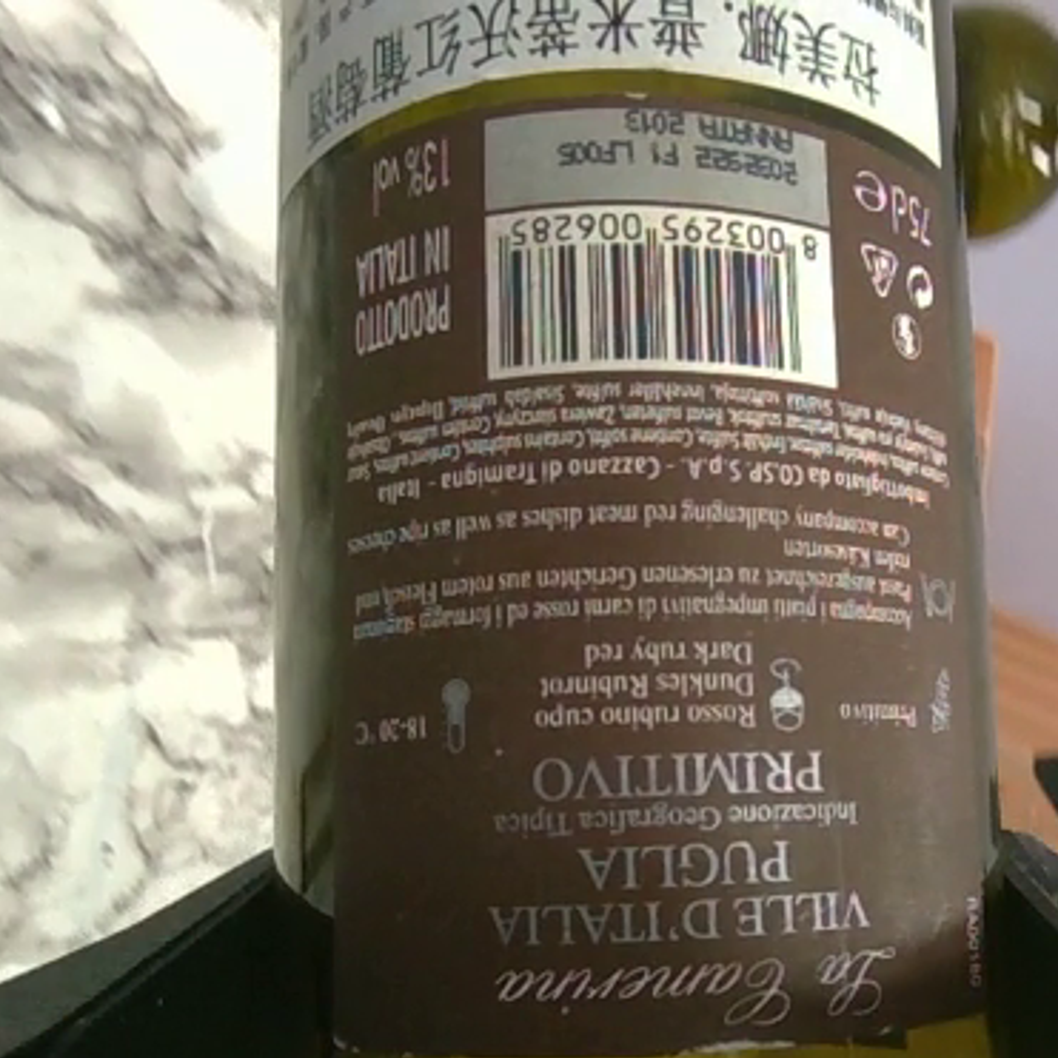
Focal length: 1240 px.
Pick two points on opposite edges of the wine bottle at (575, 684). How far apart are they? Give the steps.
Actual size ≈ 6.5 cm
Endpoints: (278, 684), (988, 684)
Size in the image = 988 - 278 = 710 px
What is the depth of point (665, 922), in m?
0.09
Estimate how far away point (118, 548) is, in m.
0.34
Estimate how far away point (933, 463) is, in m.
0.11
